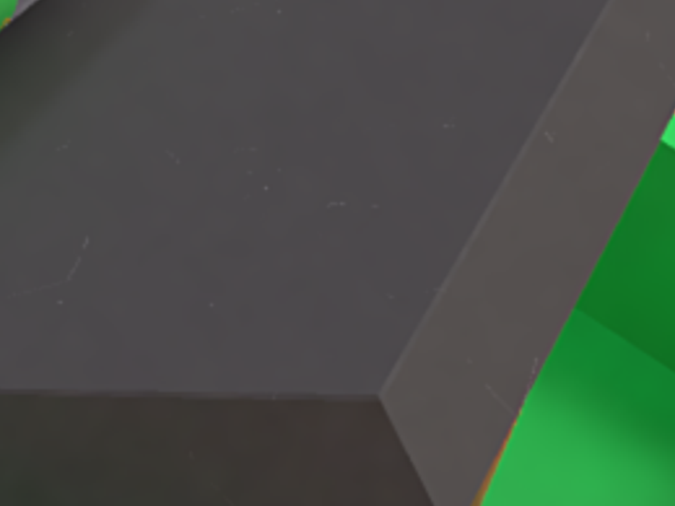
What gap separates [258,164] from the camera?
1.545 feet

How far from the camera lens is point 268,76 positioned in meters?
0.500

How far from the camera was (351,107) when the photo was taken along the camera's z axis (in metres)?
0.475

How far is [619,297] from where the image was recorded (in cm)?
62.7

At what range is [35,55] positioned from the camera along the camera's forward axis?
556mm
